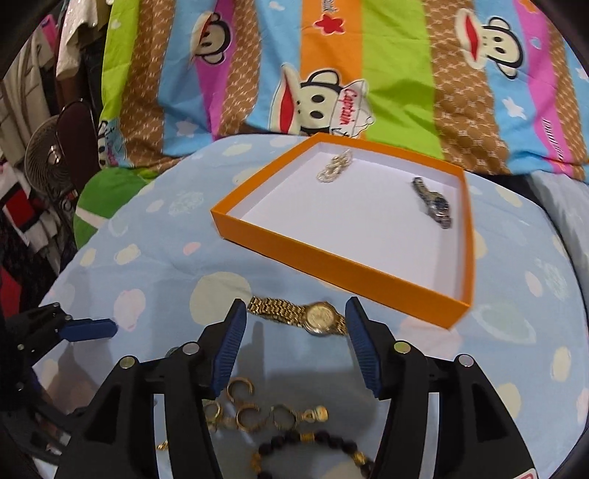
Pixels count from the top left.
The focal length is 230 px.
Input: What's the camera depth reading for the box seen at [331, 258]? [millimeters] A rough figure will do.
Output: ~141 mm
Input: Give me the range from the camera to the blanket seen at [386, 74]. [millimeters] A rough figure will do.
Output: ~325 mm
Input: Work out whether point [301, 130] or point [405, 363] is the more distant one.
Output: point [301, 130]
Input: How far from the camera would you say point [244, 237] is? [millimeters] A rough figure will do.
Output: ~185 mm
